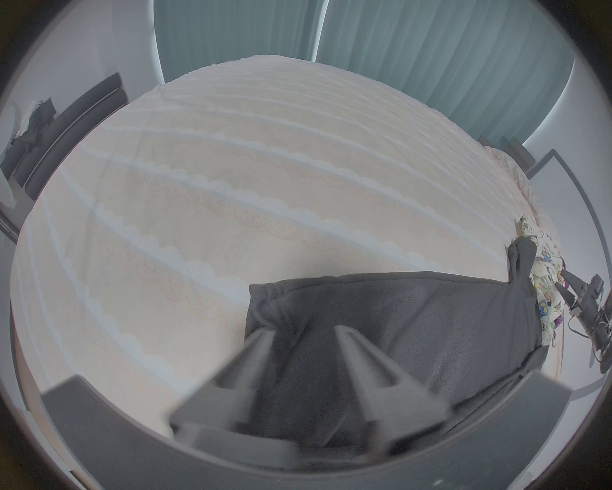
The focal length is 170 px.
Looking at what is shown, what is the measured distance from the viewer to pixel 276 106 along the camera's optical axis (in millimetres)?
237

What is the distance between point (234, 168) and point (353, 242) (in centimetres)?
14.0

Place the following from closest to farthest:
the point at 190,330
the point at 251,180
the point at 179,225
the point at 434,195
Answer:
the point at 190,330, the point at 179,225, the point at 251,180, the point at 434,195

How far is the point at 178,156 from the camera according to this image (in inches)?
6.14

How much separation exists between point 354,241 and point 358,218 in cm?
2.6

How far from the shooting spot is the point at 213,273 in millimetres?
112

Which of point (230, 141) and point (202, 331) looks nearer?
point (202, 331)

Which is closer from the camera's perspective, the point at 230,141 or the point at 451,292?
the point at 451,292

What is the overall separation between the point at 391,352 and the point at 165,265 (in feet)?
0.605

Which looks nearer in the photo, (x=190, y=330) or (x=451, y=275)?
(x=190, y=330)

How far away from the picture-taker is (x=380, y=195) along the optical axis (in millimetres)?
174

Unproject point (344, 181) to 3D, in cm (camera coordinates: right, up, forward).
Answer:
(4.3, 6.9, 17.3)

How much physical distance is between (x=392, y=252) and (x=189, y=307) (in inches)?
6.83

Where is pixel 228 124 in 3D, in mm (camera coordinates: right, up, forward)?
(-111, 175, 195)

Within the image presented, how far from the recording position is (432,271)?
0.440 ft

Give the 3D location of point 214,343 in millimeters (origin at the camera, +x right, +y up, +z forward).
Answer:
(-60, -65, 92)

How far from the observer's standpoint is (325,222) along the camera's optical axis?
0.146 meters

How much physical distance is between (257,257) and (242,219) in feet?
0.123

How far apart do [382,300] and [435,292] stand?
58 millimetres

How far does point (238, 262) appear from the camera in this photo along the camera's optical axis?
11.9 cm

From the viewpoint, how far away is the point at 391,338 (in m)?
0.106

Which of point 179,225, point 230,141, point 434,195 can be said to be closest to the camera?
point 179,225

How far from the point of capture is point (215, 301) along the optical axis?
0.341 feet
